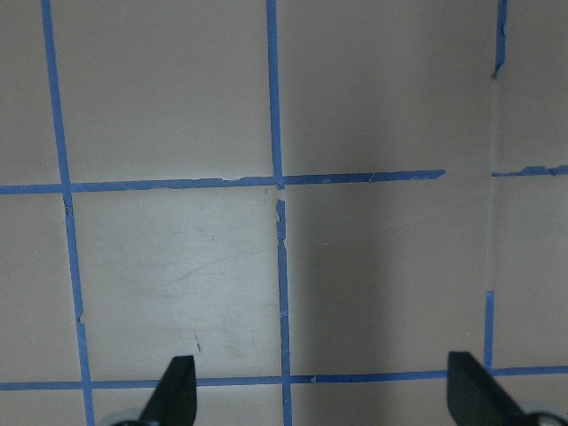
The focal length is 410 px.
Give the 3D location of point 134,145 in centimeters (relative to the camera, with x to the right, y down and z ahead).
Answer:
(-16.9, -7.7, 45.7)

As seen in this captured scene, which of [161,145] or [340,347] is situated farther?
[340,347]

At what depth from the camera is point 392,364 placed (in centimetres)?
49.2

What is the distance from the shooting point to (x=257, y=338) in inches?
19.24

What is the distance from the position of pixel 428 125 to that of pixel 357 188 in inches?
4.06

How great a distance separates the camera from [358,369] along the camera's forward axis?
494mm

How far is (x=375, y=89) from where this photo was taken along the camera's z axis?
0.45 m

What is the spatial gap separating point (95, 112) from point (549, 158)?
506 mm

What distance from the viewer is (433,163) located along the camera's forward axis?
1.505ft

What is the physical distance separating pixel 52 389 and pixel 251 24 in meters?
0.49

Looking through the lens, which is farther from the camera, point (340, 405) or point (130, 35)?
point (340, 405)

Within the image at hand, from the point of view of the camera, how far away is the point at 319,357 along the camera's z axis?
492mm

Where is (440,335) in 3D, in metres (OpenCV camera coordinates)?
(0.182, 0.143, 0.487)

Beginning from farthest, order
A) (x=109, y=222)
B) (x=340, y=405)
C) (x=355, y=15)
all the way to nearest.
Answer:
(x=340, y=405) → (x=109, y=222) → (x=355, y=15)

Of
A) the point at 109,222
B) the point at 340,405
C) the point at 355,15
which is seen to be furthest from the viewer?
the point at 340,405

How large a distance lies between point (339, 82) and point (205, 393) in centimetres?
39.7

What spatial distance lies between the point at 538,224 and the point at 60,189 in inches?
21.38

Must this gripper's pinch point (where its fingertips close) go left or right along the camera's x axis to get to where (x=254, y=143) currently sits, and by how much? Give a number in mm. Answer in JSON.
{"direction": "left", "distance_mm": 48}

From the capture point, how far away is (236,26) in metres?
0.44

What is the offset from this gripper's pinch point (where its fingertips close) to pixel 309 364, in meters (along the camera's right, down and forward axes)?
(0.015, 0.122, 0.333)

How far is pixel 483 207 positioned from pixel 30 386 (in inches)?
22.73

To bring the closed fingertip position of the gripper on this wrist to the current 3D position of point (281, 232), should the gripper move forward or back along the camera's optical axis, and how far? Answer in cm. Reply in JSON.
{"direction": "forward", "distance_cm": 31.1}

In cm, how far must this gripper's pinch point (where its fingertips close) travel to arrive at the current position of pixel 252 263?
32.0

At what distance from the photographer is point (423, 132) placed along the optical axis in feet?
1.49

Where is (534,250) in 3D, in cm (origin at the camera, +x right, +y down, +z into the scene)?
(28.5, 4.1, 47.2)

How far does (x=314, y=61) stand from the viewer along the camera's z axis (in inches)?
17.48
